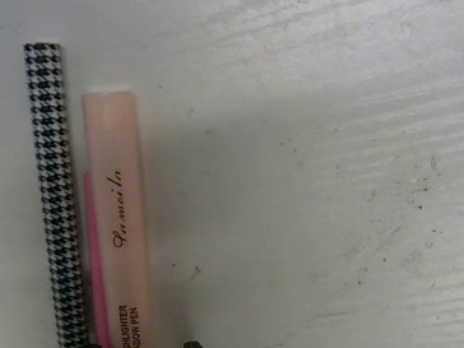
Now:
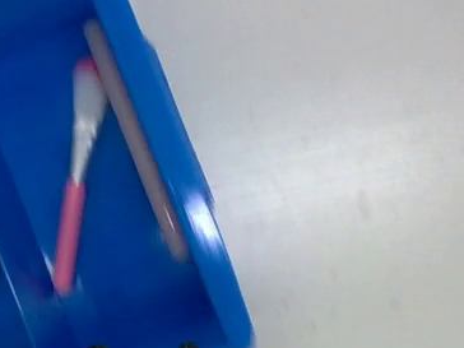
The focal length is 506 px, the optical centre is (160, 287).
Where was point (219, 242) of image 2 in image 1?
out of view
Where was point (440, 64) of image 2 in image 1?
out of view
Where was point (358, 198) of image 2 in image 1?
out of view
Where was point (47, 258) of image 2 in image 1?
out of view
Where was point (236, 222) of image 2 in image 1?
out of view
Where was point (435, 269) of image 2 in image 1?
out of view
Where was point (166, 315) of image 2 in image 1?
out of view
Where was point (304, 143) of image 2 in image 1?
out of view
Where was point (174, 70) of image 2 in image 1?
out of view
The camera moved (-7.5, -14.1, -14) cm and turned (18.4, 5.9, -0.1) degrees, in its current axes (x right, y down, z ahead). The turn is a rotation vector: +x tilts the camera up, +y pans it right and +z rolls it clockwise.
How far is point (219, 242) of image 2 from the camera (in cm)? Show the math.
Same point in image 1: out of view, so can't triangulate
Estimated depth ≈ 18.8 cm
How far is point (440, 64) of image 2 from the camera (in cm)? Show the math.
Same point in image 1: out of view, so can't triangulate
Estimated depth ≈ 25.4 cm
